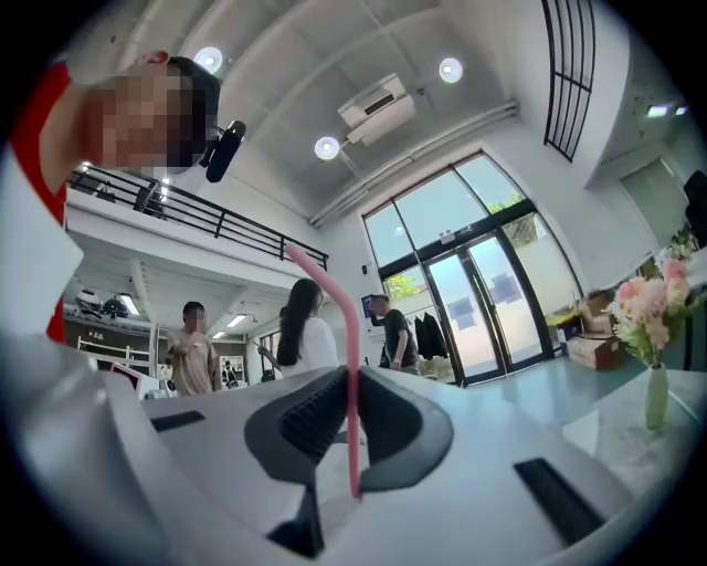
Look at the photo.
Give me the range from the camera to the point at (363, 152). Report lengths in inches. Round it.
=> ~148 inches.
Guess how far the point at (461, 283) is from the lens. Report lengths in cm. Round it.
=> ~278 centimeters.
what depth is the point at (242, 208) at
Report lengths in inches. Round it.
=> ~116 inches.
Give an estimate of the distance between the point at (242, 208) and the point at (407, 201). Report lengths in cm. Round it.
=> ~378 centimeters.
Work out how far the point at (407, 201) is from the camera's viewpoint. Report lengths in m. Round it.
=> ~3.78 meters.
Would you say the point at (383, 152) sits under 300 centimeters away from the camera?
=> Nope.
